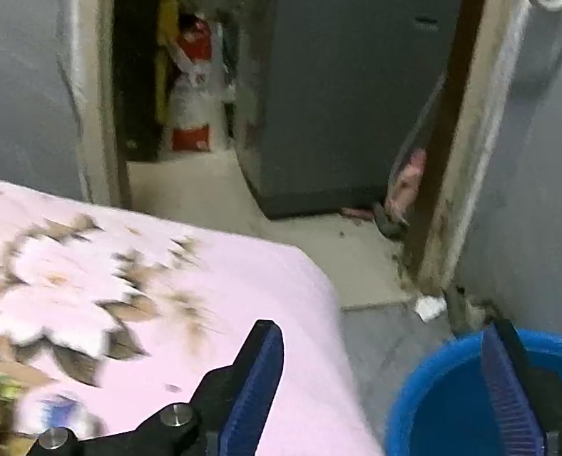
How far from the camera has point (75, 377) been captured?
9.14 inches

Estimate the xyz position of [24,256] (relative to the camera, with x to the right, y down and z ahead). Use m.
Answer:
(-0.189, 0.021, 0.279)

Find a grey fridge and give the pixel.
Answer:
(355, 58)

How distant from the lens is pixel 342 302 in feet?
3.301

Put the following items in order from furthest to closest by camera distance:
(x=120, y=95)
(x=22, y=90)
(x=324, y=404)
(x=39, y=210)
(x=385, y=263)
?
(x=385, y=263), (x=120, y=95), (x=22, y=90), (x=39, y=210), (x=324, y=404)

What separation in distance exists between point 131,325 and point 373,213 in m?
1.113

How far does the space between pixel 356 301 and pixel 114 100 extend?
2.251 feet

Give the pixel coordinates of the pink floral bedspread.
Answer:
(77, 279)

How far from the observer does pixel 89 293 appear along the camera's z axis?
270 millimetres

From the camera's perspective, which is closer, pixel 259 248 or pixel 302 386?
pixel 302 386

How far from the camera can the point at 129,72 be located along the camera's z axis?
1358 millimetres

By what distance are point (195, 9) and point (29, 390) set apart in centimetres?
150.4

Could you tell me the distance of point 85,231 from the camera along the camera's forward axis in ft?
1.033

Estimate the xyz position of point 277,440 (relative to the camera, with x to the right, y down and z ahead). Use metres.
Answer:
(-0.007, 0.113, 0.216)

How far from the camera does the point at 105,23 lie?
59.7cm

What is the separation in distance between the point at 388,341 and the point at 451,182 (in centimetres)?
37.0

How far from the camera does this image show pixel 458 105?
2.640 feet

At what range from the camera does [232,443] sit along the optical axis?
0.077 m

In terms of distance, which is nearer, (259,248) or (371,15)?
(259,248)
